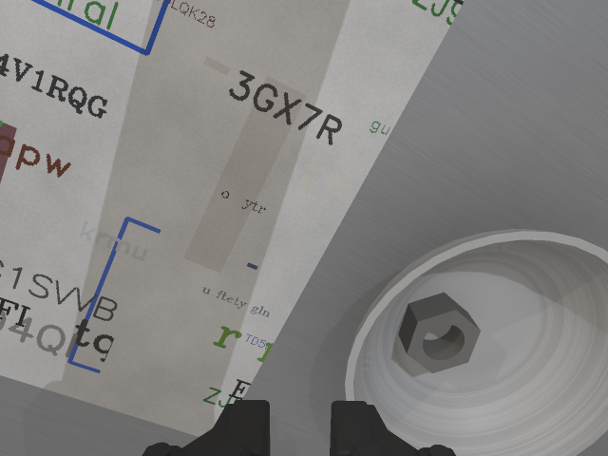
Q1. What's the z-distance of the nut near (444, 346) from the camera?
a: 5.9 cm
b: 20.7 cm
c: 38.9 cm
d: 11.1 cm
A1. b

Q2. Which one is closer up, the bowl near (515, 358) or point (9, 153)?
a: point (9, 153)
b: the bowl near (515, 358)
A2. a

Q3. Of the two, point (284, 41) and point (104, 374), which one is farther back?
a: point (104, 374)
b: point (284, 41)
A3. a

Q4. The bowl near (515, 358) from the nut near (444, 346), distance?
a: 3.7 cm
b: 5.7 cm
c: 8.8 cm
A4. a

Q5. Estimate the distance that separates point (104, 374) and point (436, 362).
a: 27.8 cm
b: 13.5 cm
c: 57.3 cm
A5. b

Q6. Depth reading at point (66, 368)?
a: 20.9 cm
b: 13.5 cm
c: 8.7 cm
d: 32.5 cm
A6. a

